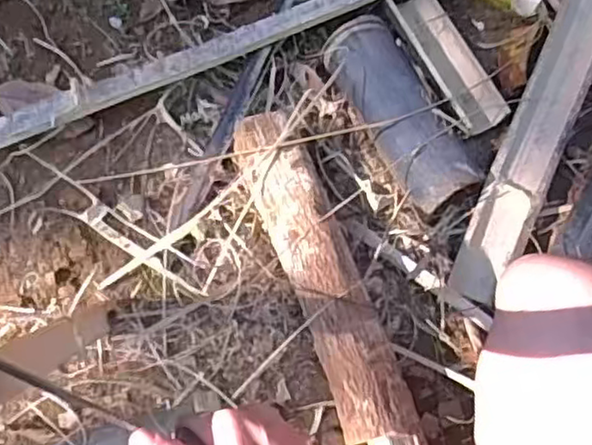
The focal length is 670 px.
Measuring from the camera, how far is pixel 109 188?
0.816 meters

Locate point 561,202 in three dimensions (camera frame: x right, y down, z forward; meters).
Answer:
(0.320, -0.024, 0.788)

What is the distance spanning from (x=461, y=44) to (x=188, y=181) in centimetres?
37.8

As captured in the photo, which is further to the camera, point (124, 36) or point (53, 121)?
point (124, 36)

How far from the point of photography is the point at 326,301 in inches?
27.43

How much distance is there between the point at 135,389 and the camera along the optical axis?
0.740 meters

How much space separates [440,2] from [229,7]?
27.5cm

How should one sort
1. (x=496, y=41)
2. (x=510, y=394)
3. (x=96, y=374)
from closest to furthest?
1. (x=510, y=394)
2. (x=96, y=374)
3. (x=496, y=41)

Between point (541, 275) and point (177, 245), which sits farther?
point (177, 245)

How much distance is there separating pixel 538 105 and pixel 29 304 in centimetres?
64.2

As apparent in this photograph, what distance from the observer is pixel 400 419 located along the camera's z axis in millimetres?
659

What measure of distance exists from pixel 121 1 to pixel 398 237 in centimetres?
48.0

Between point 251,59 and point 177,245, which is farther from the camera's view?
point 251,59

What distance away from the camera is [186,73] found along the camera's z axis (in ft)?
2.704

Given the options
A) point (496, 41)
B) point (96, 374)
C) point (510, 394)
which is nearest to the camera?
point (510, 394)

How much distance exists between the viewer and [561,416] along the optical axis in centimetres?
48.0

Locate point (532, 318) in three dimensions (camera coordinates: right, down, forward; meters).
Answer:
(0.187, 0.076, 0.516)

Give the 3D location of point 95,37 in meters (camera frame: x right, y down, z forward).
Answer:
(-0.256, -0.236, 0.889)

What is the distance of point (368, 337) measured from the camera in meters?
0.693

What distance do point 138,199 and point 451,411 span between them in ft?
1.435

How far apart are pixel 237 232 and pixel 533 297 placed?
1.222 feet

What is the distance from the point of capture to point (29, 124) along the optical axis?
805mm

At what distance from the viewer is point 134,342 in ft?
2.461
